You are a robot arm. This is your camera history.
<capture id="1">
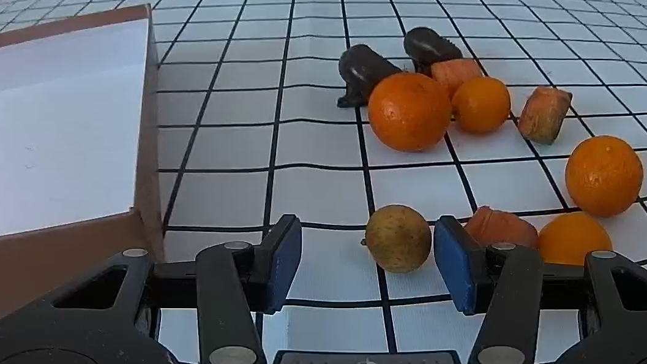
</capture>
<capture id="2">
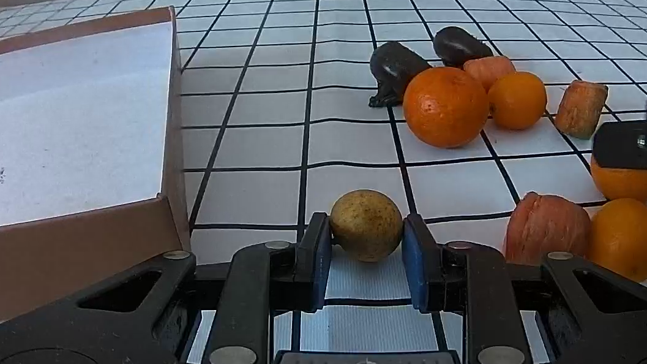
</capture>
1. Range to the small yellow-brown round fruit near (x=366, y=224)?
The camera is 14 centimetres from the small yellow-brown round fruit near (x=366, y=224).
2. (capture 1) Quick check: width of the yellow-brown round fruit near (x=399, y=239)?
3 centimetres wide.
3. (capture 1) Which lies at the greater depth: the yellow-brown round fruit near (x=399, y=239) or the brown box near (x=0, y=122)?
The brown box is farther.
